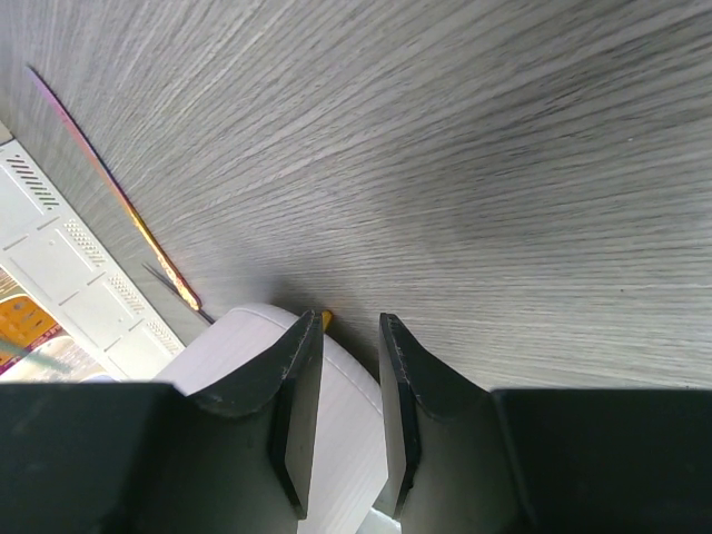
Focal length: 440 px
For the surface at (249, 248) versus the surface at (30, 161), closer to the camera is the surface at (249, 248).
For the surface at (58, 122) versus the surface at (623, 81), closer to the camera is the surface at (623, 81).
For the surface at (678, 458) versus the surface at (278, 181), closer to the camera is the surface at (678, 458).
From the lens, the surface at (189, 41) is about 17 centimeters away.
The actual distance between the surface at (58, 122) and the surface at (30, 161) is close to 16 centimeters.
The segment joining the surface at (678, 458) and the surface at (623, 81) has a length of 9 centimeters.
